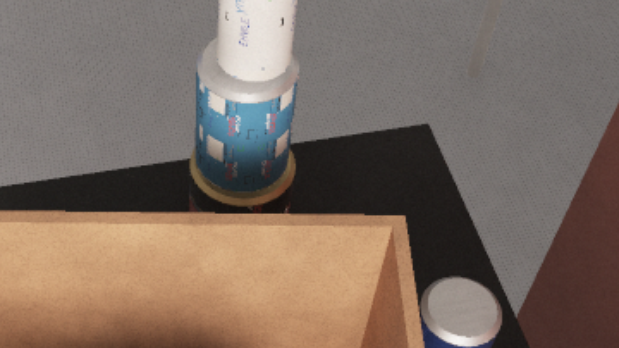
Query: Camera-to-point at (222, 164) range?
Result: Approximately 30.8 inches.
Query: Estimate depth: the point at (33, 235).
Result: Approximately 26.0 inches.
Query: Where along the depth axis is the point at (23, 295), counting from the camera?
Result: Approximately 28.2 inches.
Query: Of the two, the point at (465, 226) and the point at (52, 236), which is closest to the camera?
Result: The point at (52, 236).
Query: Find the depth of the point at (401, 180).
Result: Approximately 36.4 inches.
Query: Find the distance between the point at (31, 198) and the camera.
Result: Approximately 34.4 inches.
